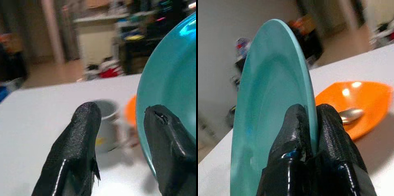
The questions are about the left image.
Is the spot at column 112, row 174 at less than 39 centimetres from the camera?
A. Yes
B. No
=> A
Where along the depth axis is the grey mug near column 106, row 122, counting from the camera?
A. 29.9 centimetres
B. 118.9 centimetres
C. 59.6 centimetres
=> A
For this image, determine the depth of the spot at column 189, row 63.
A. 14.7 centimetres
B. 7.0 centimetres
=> A
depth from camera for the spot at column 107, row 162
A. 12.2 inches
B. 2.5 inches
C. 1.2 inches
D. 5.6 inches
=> A
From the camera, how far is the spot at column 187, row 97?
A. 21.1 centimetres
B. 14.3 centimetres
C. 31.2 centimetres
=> B
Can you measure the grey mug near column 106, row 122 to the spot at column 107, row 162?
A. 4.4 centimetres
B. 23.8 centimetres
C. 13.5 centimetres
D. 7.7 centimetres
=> D
